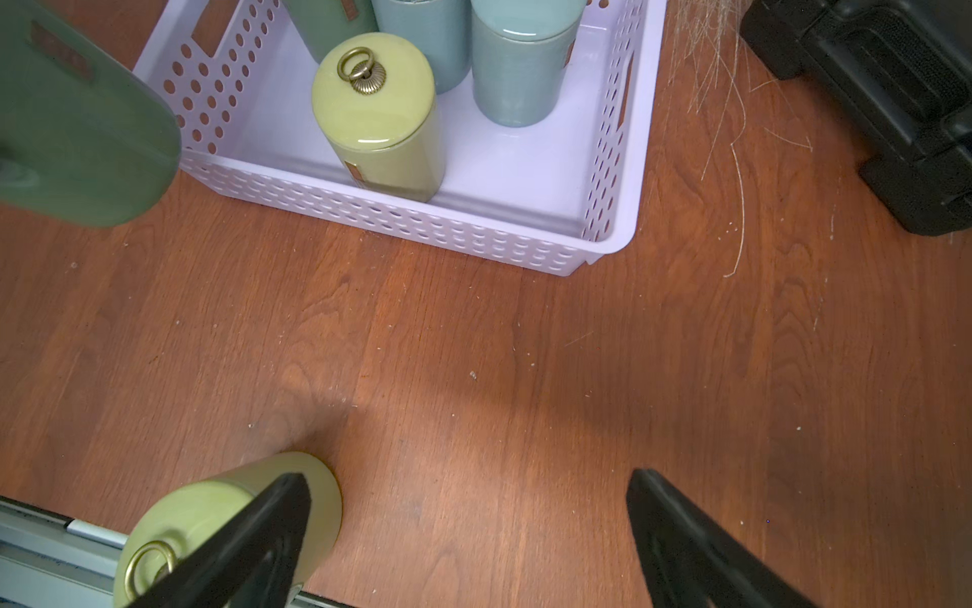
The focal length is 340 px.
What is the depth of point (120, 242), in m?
0.289
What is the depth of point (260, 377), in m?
0.263
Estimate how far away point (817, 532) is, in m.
0.231
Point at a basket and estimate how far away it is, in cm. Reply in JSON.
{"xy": [534, 203], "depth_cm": 28.6}
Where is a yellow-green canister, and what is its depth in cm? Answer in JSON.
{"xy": [372, 93], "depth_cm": 20.4}
